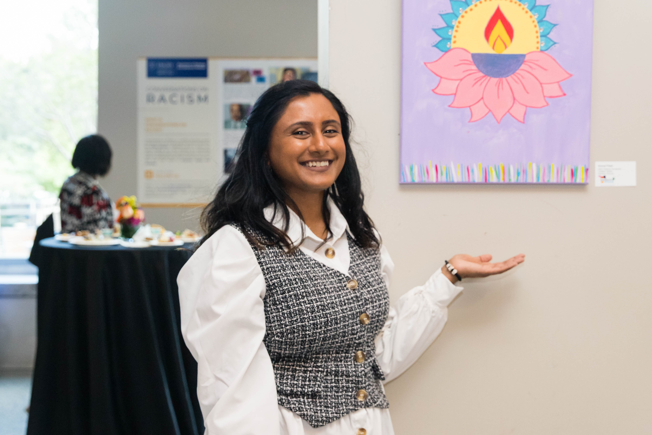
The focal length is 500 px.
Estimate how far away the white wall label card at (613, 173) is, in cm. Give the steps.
Opposite edges: (595, 173), (636, 173)
Physical size ≈ 12.3 cm
Size in the image = 636 - 595 = 41 px
Distance from the camera = focal length * physical size / size in the image = 500 * 12.3 / 41 = 150.0 cm
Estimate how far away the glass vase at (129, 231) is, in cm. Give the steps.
Opposite edges: (120, 226), (139, 226)
Physical size ≈ 11.2 cm
Size in the image = 139 - 120 = 19 px
Distance from the camera = focal length * physical size / size in the image = 500 * 11.2 / 19 = 294.7 cm
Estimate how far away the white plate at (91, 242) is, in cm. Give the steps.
Opposite edges: (68, 240), (119, 242)
Physical size ≈ 26.7 cm
Size in the image = sqrt((119 - 68)^2 + (242 - 240)^2) = 51 px
Distance from the camera = focal length * physical size / size in the image = 500 * 26.7 / 51 = 261.8 cm
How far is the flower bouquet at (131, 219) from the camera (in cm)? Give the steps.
Opposite edges: (129, 196), (131, 238)
Physical size ≈ 24.5 cm
Size in the image = sqrt((131 - 129)^2 + (238 - 196)^2) = 42 px
Distance from the camera = focal length * physical size / size in the image = 500 * 24.5 / 42 = 291.7 cm
